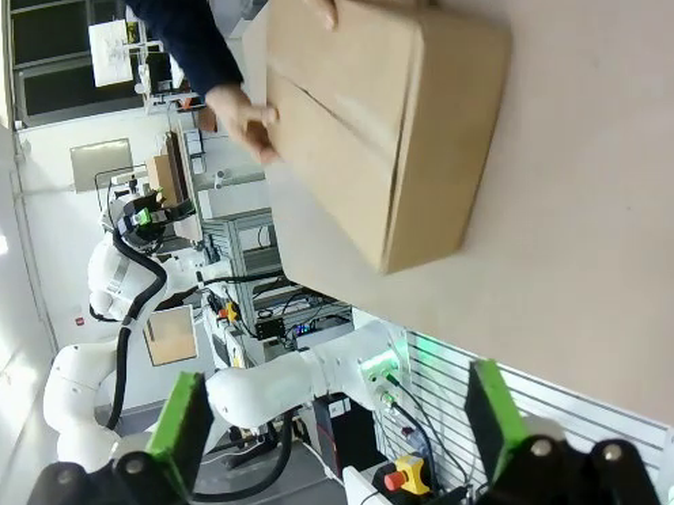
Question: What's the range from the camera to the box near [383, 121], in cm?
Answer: 43.3 centimeters.

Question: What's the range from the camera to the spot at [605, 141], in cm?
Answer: 33.7 centimeters.

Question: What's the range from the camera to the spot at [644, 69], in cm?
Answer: 28.6 centimeters.

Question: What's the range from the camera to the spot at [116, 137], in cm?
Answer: 506.8 centimeters.

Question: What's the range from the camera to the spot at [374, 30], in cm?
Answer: 41.0 centimeters.

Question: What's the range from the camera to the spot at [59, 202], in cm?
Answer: 485.5 centimeters.

